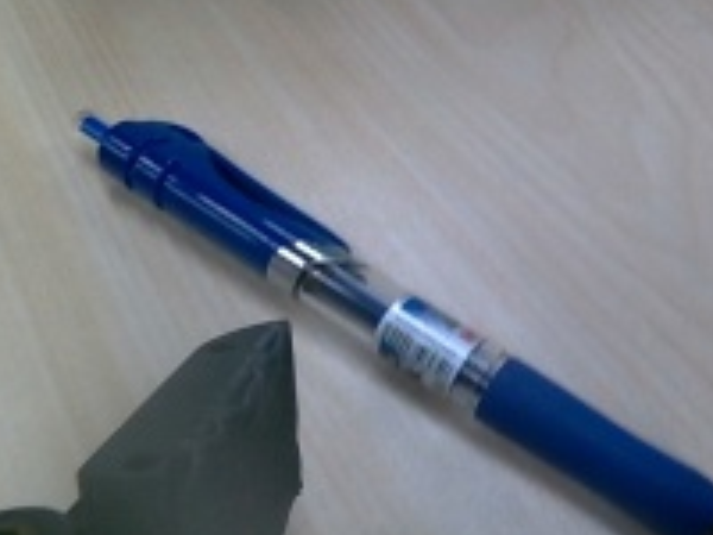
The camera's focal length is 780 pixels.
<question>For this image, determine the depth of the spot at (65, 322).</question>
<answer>The photo places the spot at (65, 322) at a depth of 14.5 cm.</answer>
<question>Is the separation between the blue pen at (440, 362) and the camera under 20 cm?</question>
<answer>yes</answer>
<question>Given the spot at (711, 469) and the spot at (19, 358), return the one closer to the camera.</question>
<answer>Between the spot at (711, 469) and the spot at (19, 358), the lens is nearest to the spot at (711, 469).</answer>
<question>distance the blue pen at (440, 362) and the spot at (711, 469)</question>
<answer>The blue pen at (440, 362) and the spot at (711, 469) are 4.8 cm apart.</answer>
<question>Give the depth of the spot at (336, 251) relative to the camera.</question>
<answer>The spot at (336, 251) lies at roughly 13.8 cm from the camera.</answer>
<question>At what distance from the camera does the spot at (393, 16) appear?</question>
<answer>From the look of it, the spot at (393, 16) is 18.5 cm from the camera.</answer>
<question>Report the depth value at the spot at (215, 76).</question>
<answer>The camera is separated from the spot at (215, 76) by 17.7 cm.</answer>
